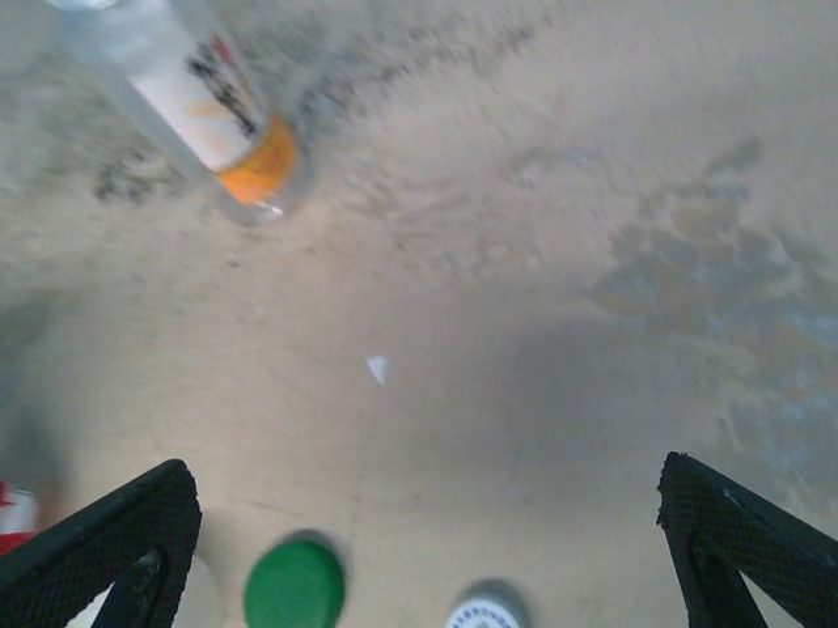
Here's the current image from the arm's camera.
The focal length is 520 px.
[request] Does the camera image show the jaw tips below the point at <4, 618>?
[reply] no
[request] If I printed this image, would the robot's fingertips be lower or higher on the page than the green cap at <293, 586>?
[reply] higher
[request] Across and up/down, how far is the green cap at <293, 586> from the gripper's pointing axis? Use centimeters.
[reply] 5.2 cm left / 11.8 cm down
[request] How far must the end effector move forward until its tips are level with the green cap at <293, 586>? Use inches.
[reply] 2.3 in
